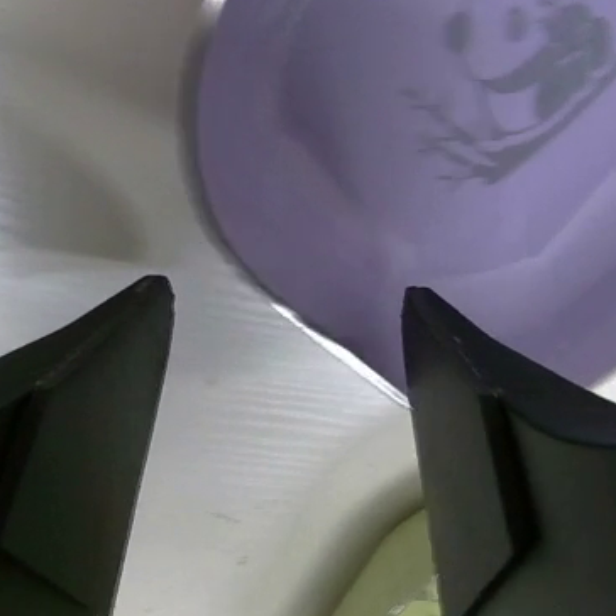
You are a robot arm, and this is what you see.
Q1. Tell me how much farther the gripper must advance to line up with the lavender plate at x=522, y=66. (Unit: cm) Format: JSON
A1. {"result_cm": 4.9}

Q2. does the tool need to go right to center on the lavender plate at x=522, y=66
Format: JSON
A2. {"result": true}

